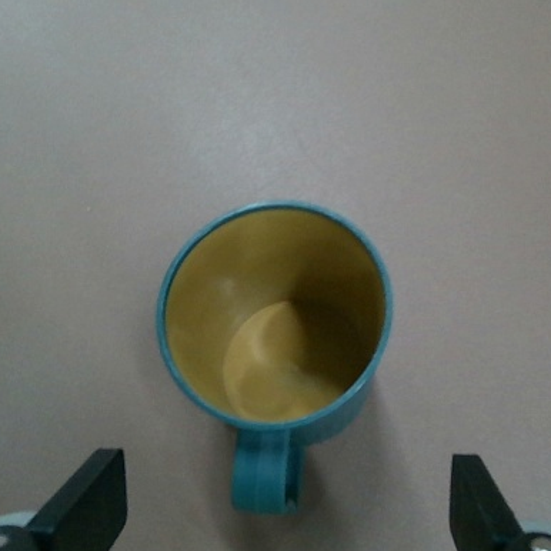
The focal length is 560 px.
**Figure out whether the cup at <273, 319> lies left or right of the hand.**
Left for the cup at <273, 319>.

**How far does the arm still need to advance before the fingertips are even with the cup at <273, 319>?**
Roughly 5.0 in ahead of the tips.

